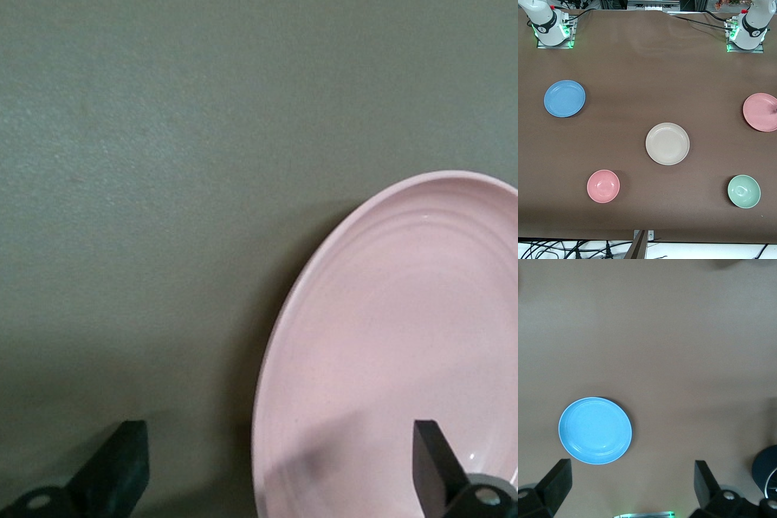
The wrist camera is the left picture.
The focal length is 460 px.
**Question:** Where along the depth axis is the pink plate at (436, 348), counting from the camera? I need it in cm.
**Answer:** 20.5 centimeters

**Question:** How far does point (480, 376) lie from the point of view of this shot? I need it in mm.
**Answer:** 216 millimeters

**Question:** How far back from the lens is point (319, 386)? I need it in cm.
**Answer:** 17.9 centimeters

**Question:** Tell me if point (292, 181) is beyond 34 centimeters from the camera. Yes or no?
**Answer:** No

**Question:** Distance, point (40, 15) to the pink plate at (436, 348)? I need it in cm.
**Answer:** 19.7 centimeters

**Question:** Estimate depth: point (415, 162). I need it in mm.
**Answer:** 205 millimeters

